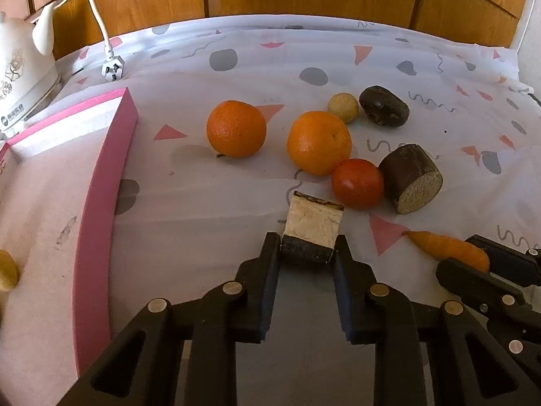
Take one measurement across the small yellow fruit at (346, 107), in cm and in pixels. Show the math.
Real span ~ 2.5 cm
Edges: (332, 97), (356, 115)
Span in pixels = sqrt((356 - 332)**2 + (115 - 97)**2) = 30 px
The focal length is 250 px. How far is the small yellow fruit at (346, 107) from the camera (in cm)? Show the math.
Depth = focal length * real span / span in pixels = 250 * 2.5 / 30 = 20.8 cm
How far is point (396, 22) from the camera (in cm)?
39.4
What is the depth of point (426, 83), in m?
0.279
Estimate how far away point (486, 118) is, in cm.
24.9
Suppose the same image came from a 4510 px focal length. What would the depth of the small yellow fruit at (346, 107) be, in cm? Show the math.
Depth = focal length * real span / span in pixels = 4510 * 2.5 / 30 = 375.8 cm
